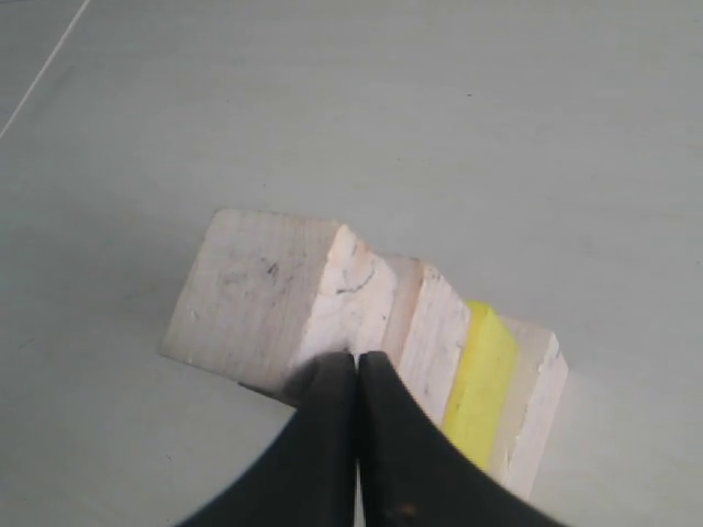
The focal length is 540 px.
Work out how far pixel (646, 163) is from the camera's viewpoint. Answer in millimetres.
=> Pixel (646, 163) lies at roughly 337 mm from the camera.
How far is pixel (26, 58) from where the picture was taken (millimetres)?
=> The distance from the camera to pixel (26, 58) is 776 mm.
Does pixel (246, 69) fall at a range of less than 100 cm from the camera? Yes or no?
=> yes
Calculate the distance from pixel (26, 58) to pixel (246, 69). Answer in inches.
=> The Euclidean distance from pixel (26, 58) to pixel (246, 69) measures 16.8 in.
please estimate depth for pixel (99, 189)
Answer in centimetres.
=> In camera coordinates, pixel (99, 189) has a depth of 57.3 cm.
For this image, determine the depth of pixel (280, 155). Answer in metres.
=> Pixel (280, 155) is at a depth of 0.481 m.
